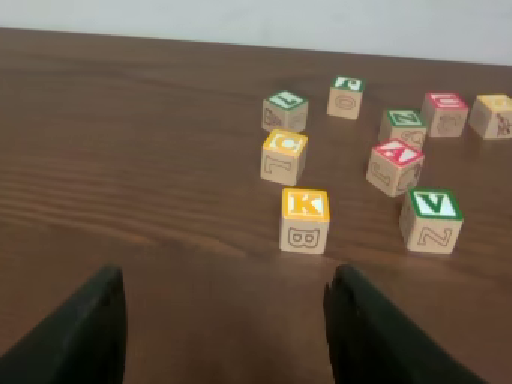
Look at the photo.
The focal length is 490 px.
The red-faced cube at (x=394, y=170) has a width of 4.0 cm.
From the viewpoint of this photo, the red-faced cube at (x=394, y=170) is 36.1 cm away.
